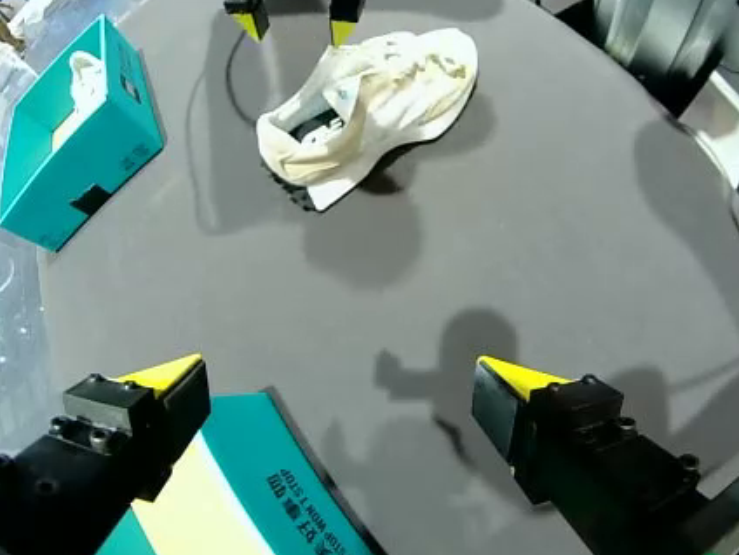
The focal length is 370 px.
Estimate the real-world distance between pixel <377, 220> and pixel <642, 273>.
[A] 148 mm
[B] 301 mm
B

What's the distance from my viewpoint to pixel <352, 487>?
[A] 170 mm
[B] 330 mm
B

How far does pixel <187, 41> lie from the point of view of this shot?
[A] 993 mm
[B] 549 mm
B

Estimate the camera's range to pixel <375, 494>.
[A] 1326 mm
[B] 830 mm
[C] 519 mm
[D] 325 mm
D

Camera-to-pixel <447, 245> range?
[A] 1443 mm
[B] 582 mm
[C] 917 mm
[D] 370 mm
D

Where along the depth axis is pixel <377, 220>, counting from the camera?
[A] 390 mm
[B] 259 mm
A

